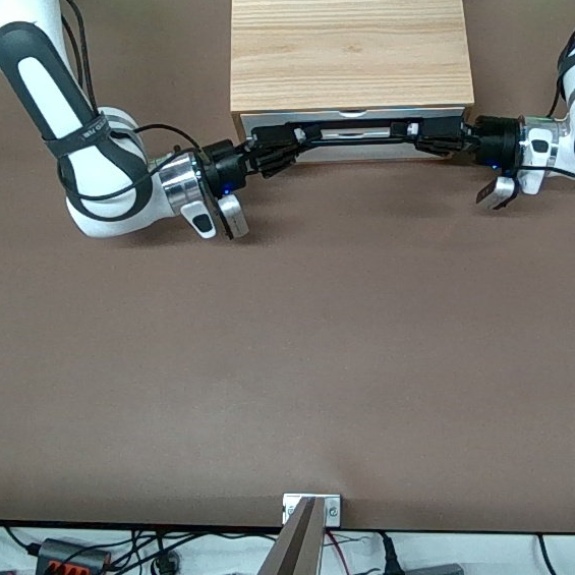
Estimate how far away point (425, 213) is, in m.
1.113
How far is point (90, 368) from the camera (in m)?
1.031
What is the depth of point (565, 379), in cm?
102.6
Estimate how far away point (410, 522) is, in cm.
96.1
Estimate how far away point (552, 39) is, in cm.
122.0
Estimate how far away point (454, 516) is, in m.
0.965
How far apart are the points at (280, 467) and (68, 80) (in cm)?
62.2
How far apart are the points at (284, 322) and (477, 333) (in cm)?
30.6
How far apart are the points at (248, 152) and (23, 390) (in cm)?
51.1
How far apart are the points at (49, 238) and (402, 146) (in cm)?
60.2
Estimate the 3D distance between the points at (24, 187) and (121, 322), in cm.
29.7
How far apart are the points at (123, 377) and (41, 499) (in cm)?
20.3
